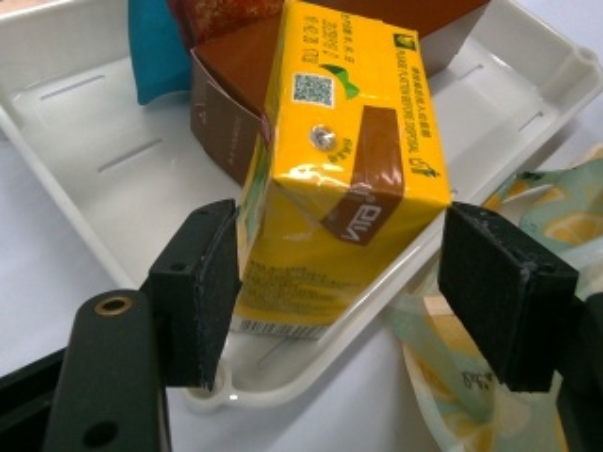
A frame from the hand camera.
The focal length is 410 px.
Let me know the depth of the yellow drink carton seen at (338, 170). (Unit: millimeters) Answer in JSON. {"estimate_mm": 88}
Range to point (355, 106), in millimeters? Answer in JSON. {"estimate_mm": 98}
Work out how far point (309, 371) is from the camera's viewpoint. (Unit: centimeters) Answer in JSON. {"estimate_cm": 13.6}
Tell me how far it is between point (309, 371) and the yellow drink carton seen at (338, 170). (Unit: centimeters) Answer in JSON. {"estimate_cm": 7.8}
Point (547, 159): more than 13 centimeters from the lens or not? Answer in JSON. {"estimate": true}
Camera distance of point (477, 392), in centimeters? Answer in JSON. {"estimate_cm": 14.7}
